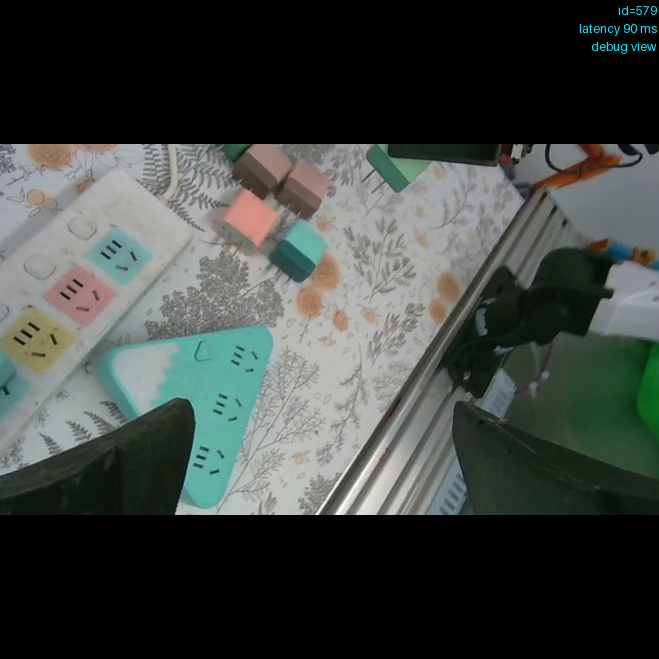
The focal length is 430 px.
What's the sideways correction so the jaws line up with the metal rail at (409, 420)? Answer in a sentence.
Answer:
In the left-right direction, the metal rail at (409, 420) is displaced from the claw by 3.8 inches to the right.
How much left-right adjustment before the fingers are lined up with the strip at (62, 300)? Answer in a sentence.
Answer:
To be in line with the strip at (62, 300), the fingertips should slide 7.1 inches to the left.
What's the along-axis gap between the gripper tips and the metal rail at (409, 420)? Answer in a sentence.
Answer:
The forward distance from the fingertips along the approach axis to the metal rail at (409, 420) is 6.4 inches.
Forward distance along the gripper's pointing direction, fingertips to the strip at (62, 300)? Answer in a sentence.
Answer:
Measured along the approach axis, the fingertips are short of the strip at (62, 300) by 5.3 inches.
